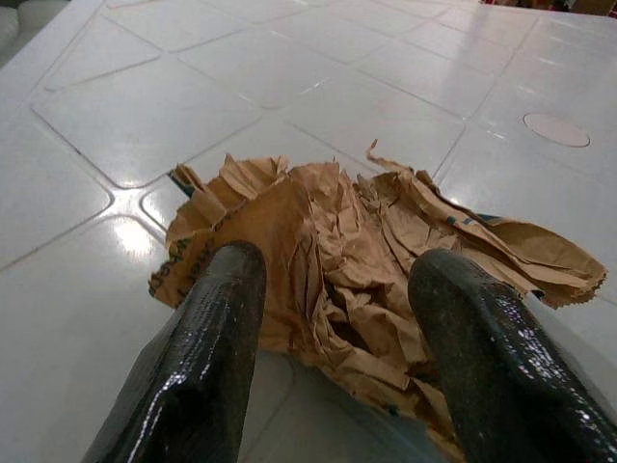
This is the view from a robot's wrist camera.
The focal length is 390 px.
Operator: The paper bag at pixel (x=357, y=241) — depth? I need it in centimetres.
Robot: 14.1 cm
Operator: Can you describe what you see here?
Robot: Two dark, shiny gripper fingers are positioned around a crumpled piece of brown paper on a glossy, pale tiled surface.
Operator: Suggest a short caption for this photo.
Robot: Crumpled brown paper between gripper fingers
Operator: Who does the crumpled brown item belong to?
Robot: I can't tell who owns it from the photo.
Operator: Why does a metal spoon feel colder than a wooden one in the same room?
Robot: Metal conducts heat away from your hand faster than wood does.
